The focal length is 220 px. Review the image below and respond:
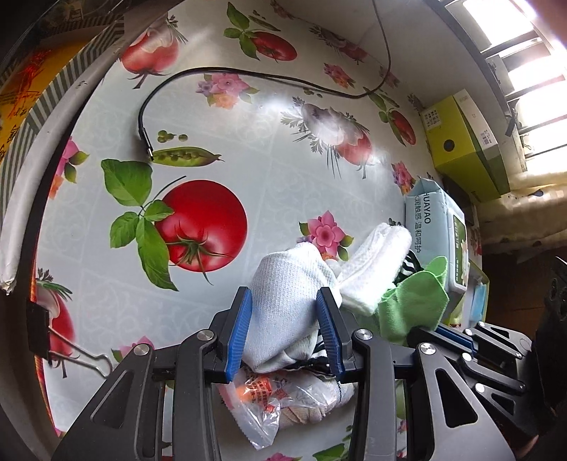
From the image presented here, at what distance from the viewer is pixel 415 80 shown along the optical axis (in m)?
0.306

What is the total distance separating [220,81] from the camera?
0.551 ft

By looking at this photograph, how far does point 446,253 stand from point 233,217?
217 mm

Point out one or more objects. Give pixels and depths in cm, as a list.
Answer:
- table [269, 142]: 18.2 cm
- white sock [287, 284]: 12.1 cm

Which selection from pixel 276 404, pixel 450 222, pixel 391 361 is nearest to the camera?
pixel 391 361

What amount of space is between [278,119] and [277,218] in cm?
10.0

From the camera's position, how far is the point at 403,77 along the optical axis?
1.029 feet

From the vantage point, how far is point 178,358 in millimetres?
64

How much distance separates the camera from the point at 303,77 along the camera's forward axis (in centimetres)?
21.5

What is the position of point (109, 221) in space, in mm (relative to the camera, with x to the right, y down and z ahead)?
(-124, -12, 120)

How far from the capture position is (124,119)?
0.125 m

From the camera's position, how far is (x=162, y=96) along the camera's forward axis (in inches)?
5.58

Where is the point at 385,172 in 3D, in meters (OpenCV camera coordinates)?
(0.131, -0.082, 0.245)

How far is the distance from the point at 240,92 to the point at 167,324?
0.213 m

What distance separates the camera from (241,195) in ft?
0.543

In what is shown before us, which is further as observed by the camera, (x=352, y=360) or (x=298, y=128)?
(x=298, y=128)

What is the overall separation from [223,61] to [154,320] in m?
0.252

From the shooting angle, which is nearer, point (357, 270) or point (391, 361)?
point (391, 361)
